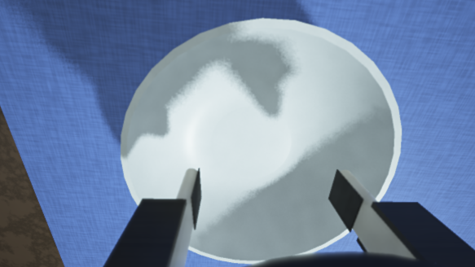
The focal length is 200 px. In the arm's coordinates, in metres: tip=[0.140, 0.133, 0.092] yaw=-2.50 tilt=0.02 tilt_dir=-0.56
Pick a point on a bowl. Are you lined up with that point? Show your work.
Bowl: pixel (261, 135)
Where the gripper would land: (256, 146)
Error right in the image: about 0.002 m
Error up in the image: about 0.008 m
Image right, in the arm's axes = (cos(yaw), sin(yaw)) = (cos(-2.50), sin(-2.50)) = (-0.801, -0.598)
Image up, in the arm's axes = (-sin(yaw), cos(yaw)) = (0.598, -0.801)
Move = error right * image right + error up * image up = 0.002 * (-0.801, -0.598) + 0.008 * (0.598, -0.801) = (0.003, -0.008) m
Goal = tip + move = (0.140, 0.133) + (0.003, -0.008) = (0.143, 0.125) m
Distance to move = sqrt(0.003^2 + (-0.008)^2) = 0.009 m
Lined up (within 0.02 m)? 0.009 < 0.02, so yes
